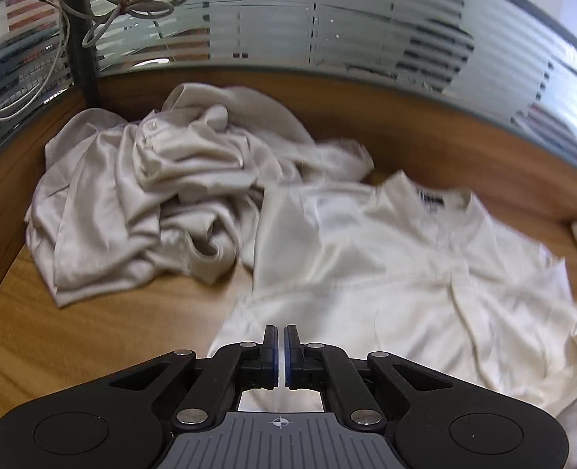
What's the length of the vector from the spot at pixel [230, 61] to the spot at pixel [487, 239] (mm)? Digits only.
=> 439
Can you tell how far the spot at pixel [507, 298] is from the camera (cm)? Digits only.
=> 28.6
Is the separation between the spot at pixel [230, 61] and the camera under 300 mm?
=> No
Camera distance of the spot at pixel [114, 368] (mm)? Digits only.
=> 213
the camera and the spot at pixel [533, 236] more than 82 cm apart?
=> No
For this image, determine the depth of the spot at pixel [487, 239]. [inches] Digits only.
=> 13.9
